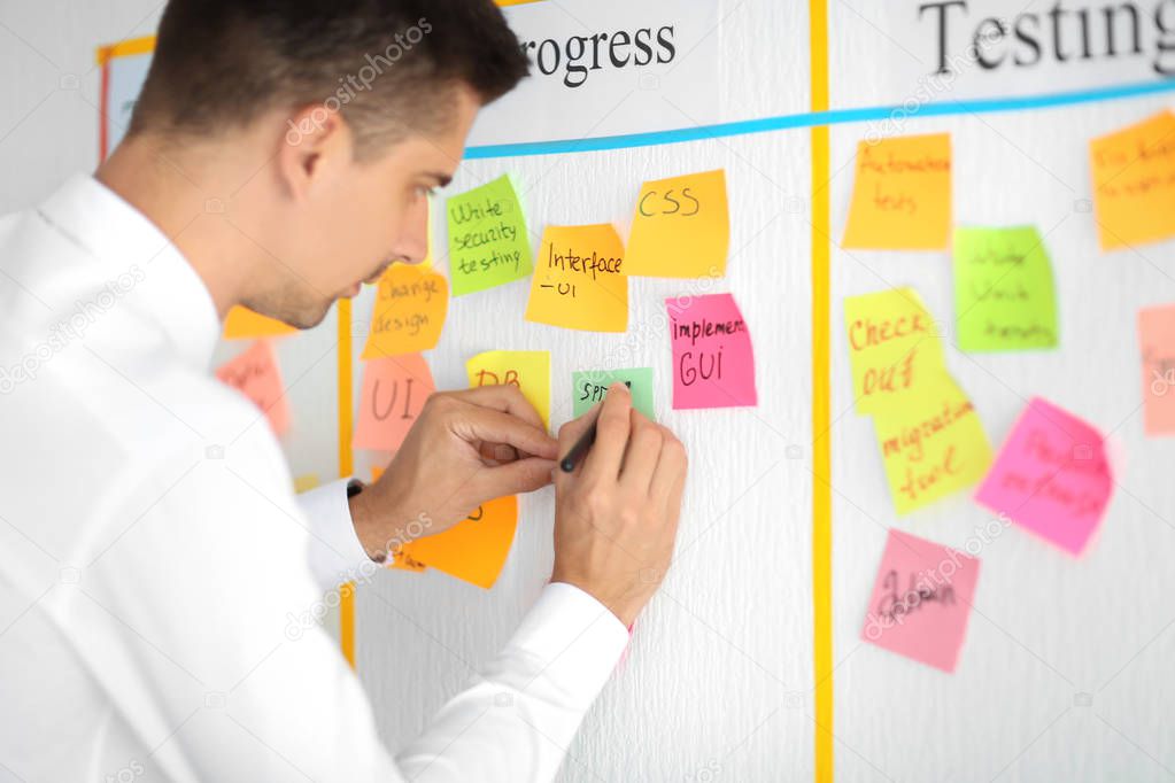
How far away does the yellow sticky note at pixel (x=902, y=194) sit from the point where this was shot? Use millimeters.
About 845 millimeters

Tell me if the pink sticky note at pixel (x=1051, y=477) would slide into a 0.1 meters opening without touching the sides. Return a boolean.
True

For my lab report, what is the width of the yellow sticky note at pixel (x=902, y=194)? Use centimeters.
About 7.5 centimeters

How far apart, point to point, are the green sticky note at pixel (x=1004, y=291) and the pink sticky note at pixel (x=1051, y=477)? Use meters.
About 0.113 meters

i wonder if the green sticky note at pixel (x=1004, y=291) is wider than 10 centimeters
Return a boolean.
False

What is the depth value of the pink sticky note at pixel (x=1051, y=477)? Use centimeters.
About 81.4 centimeters

